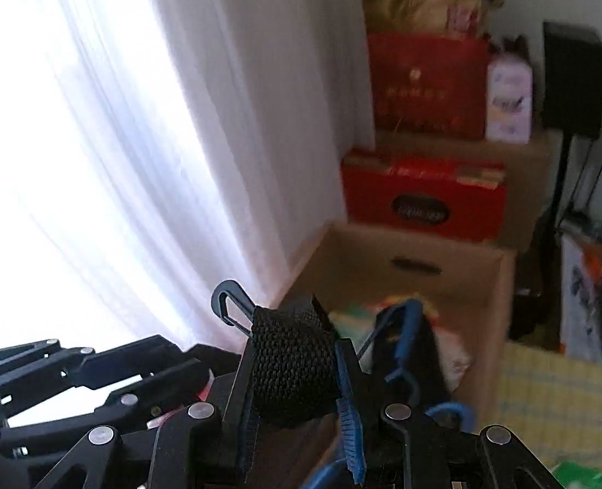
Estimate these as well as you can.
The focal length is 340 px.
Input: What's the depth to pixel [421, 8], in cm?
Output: ~46.6 cm
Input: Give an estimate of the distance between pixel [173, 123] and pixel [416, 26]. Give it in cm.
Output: ~47.7 cm
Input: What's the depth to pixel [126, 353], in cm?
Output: ~15.4 cm
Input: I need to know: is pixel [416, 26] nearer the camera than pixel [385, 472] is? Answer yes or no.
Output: No
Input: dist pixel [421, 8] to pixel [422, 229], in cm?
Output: ~43.8 cm
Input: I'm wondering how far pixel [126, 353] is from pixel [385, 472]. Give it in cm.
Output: ~14.6 cm
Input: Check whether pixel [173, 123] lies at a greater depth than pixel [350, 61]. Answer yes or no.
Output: No
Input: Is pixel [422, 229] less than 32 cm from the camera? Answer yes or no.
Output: No
